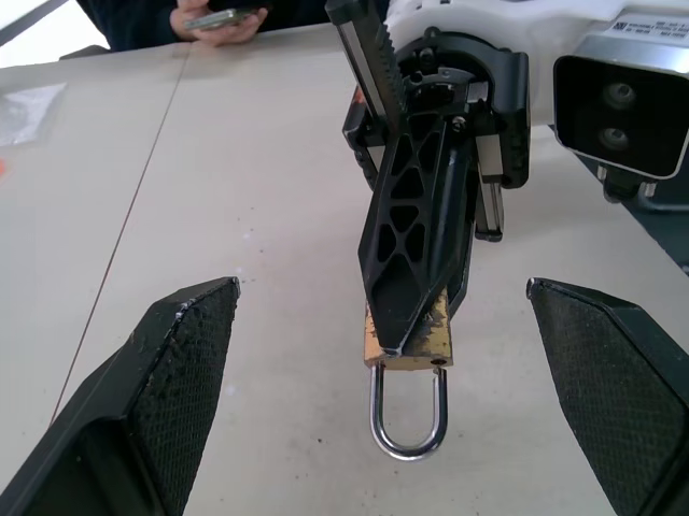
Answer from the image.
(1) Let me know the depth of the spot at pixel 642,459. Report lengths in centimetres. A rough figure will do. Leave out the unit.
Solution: 6
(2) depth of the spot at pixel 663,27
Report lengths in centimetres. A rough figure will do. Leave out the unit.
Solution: 11
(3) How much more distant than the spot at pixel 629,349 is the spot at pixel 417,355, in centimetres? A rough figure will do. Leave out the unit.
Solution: 4
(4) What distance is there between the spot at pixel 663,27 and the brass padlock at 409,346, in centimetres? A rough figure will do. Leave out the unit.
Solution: 11
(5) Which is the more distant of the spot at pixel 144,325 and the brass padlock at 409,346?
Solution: brass padlock at 409,346
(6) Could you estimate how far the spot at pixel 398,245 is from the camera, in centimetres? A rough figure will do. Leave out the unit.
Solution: 11
